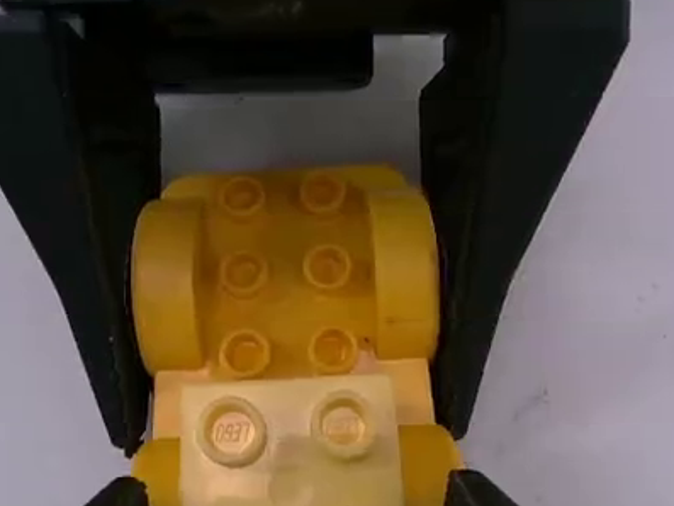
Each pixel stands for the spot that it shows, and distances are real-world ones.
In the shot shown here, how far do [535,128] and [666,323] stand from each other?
2.85 inches

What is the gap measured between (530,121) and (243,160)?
85 mm

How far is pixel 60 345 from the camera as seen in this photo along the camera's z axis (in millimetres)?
147

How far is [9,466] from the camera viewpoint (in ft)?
0.445

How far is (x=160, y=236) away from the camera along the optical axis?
0.117 meters

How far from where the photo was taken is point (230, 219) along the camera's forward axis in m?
0.126

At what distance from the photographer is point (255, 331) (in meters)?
0.119

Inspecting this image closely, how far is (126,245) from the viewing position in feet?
0.394

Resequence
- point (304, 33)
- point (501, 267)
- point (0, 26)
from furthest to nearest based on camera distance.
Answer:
point (304, 33) → point (501, 267) → point (0, 26)

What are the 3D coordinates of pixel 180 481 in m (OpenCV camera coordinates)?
(-0.024, 0.035, 0.100)

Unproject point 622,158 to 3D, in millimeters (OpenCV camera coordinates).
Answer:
(70, -23, 169)

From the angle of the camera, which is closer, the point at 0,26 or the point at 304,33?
the point at 0,26

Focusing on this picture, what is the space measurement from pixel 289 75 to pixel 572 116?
0.064 metres

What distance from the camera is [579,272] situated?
156 millimetres

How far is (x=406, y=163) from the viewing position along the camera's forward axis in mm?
169

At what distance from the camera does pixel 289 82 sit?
0.146m

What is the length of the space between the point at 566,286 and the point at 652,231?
26 mm

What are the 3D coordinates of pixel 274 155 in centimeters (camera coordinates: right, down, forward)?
(-1.6, -2.5, 17.0)

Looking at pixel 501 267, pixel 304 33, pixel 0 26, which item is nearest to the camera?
pixel 0 26

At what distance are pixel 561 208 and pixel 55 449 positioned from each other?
0.419 feet

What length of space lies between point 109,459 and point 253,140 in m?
0.085

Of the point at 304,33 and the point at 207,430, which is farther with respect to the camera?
the point at 304,33
